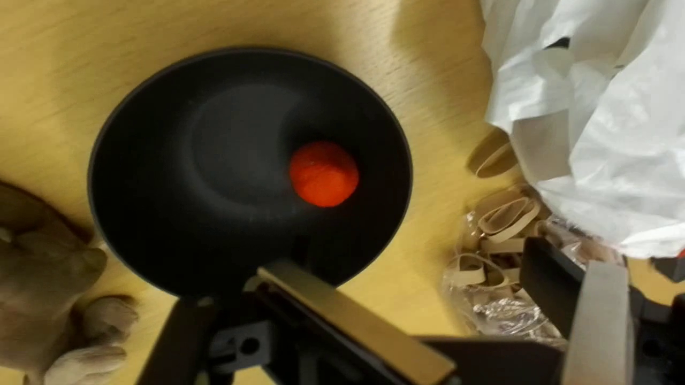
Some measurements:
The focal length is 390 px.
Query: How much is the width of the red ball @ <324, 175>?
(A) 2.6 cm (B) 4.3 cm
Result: B
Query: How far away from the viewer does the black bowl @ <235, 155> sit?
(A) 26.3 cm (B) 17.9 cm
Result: A
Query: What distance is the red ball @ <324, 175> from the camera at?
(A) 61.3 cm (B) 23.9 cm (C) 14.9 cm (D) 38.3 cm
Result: B
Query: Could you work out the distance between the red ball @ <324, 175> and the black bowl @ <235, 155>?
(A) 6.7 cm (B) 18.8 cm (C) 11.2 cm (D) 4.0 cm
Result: A
